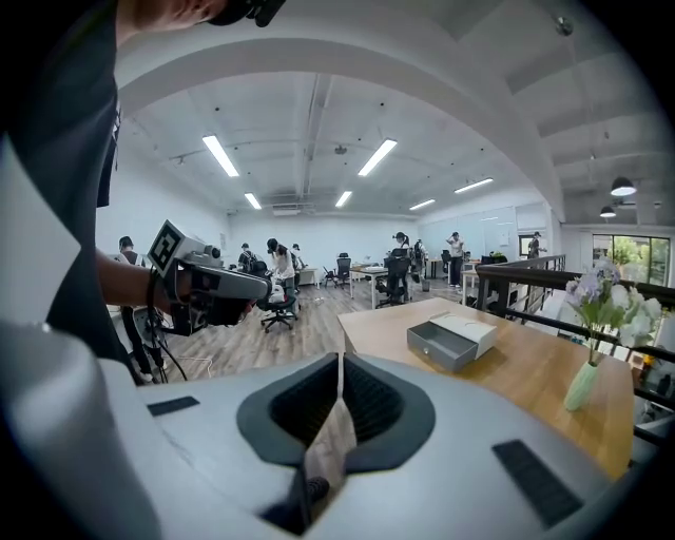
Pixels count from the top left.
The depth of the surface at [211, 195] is 3506 millimetres.
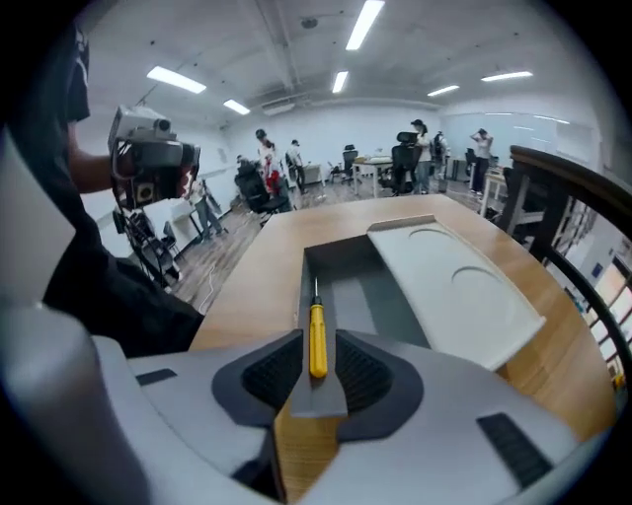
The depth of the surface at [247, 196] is 2275 millimetres.
